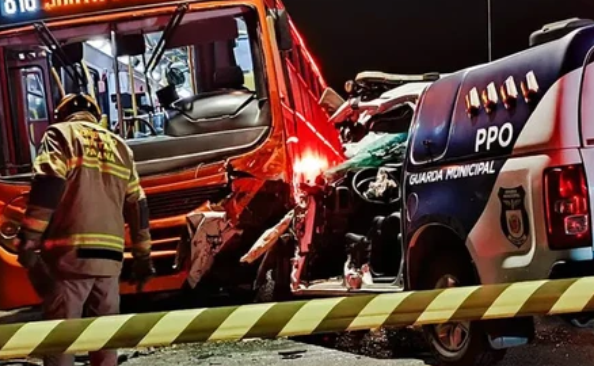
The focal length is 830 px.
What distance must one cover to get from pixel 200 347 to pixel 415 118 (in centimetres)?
304

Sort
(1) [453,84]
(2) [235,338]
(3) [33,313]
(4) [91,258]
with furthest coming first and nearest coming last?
(3) [33,313]
(1) [453,84]
(4) [91,258]
(2) [235,338]

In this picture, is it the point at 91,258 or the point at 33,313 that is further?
the point at 33,313

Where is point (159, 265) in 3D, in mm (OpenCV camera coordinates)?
(-1271, 758, 7629)

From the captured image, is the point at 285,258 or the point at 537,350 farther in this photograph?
the point at 285,258

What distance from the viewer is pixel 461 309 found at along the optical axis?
11.1 ft

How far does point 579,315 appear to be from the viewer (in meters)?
4.86

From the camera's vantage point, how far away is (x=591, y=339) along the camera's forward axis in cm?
686

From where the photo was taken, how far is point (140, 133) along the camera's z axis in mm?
7805

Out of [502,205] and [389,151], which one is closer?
[502,205]

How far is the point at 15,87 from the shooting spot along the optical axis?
7861mm

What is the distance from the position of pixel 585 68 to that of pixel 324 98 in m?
6.08

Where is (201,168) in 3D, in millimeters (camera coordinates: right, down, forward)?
(-876, -130, 7592)

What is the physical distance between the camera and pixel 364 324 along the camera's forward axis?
338 centimetres

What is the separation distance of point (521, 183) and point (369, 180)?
2588 millimetres

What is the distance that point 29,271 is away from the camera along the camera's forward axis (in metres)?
4.82

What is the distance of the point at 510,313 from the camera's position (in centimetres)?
341

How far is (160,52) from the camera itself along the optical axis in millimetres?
7720

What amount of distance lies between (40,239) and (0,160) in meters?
3.37

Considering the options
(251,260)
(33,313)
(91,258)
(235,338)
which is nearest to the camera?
(235,338)

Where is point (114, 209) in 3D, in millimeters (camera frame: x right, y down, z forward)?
(-1108, 161, 5027)

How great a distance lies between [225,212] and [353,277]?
1.33 meters

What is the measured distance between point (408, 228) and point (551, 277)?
1.53 m
